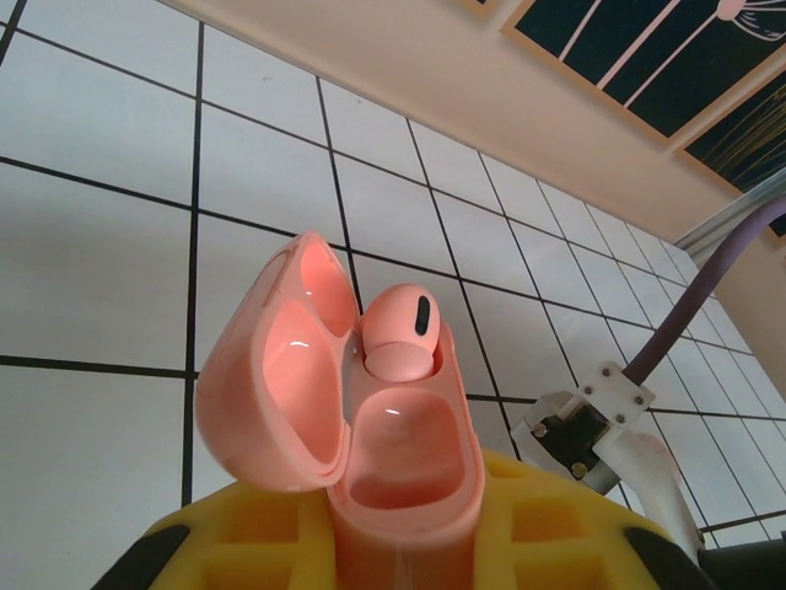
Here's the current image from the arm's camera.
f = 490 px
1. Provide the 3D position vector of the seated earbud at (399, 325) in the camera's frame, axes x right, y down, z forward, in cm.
(0.2, 0.5, 8.7)
